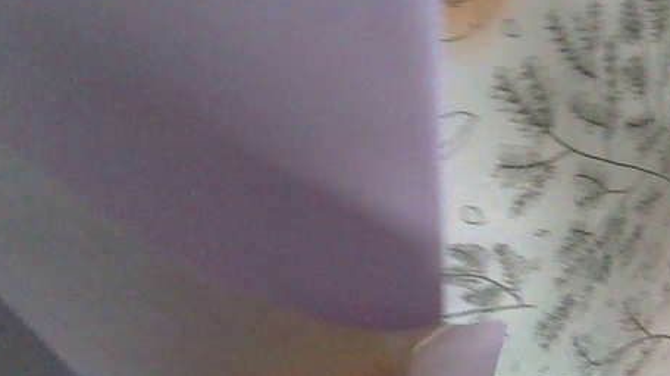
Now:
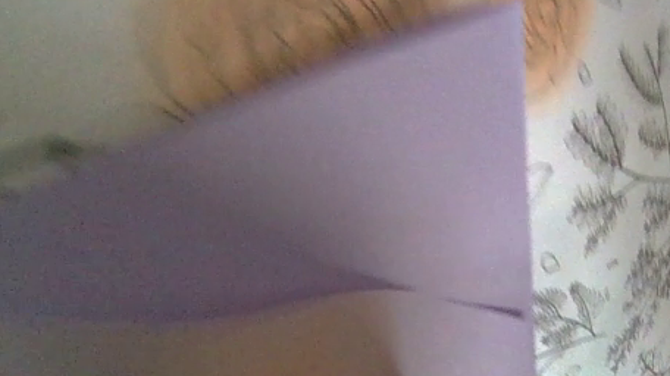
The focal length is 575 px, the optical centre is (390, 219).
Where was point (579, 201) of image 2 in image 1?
[504, 159]
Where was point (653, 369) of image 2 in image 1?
[587, 356]
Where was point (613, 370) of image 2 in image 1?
[544, 348]
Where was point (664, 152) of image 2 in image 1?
[598, 129]
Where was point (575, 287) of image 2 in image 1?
[500, 248]
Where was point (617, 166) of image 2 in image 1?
[547, 132]
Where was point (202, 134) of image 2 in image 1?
out of view
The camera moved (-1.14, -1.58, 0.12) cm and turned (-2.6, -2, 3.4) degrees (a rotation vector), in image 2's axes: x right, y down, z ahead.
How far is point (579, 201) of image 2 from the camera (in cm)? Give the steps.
Match in image 1: (504, 159)
Lens distortion: small
With the camera's turn undone = (504, 159) rotated by (2.6, 2, -3.4) degrees = (521, 125)
Shift in y = 125 - 201 = -76 px
Pixels from centre = 125 - 219 = -94 px
Depth = (focal length * move down - pixels from centre * move ahead) / shift = (575 * (-1.58) - (-94) * 0.12) / (-76) = (-908.5 - (-11.28)) / (-76) = -897.22 / (-76) = 11.8 cm
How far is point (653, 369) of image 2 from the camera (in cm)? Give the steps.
Match in image 1: (587, 356)
Lens distortion: small
With the camera's turn undone = (587, 356) rotated by (2.6, 2, -3.4) degrees = (615, 318)
Shift in y = 318 - 369 = -51 px
Pixels from centre = 318 - 219 = 99 px
Depth = (focal length * move down - pixels from centre * move ahead) / shift = (575 * (-1.58) - 99 * 0.12) / (-51) = (-908.5 - 11.88) / (-51) = -920.38 / (-51) = 18.0 cm
